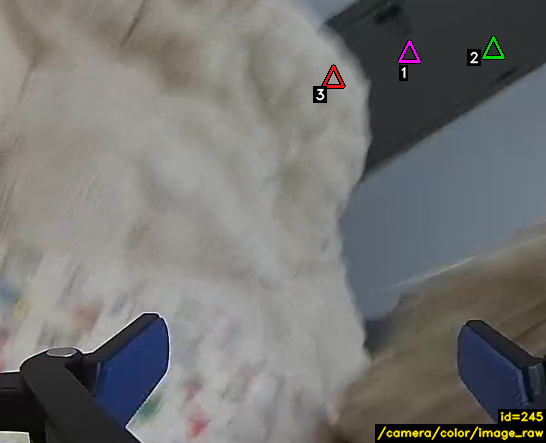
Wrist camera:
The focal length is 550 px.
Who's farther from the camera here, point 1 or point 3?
point 1
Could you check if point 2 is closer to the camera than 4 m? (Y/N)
Y.
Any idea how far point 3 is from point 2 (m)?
1.81
